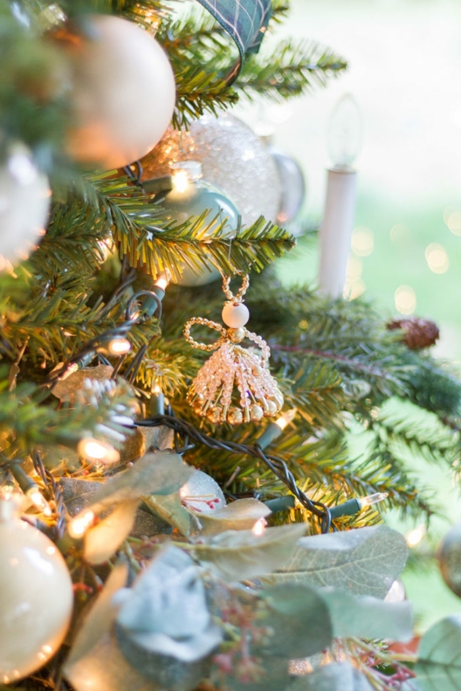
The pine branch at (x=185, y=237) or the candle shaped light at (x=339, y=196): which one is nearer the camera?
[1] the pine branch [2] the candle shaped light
[1] the pine branch
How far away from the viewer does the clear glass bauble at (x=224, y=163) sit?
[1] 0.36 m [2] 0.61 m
[2] 0.61 m
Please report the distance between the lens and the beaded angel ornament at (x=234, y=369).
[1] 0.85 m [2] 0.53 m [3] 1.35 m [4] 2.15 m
[2] 0.53 m
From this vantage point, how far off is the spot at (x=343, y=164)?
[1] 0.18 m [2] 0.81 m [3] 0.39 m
[2] 0.81 m
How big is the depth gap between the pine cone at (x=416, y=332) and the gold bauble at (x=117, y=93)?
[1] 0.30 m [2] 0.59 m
[1] 0.30 m
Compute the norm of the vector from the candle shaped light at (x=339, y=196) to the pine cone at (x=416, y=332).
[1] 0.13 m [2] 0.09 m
[1] 0.13 m
